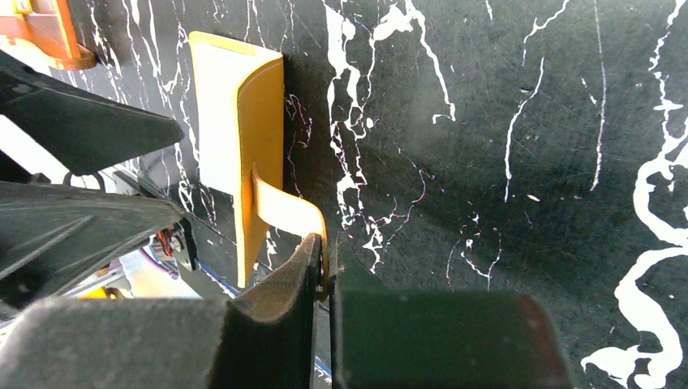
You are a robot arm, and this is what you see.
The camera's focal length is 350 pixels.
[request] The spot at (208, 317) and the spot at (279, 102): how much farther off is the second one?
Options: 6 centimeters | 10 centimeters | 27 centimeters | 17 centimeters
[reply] 17 centimeters
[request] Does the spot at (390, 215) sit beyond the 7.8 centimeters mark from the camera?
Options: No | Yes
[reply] Yes
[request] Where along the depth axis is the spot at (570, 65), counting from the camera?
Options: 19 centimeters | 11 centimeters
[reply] 11 centimeters
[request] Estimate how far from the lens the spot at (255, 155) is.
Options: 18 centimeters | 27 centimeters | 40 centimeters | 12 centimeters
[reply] 18 centimeters
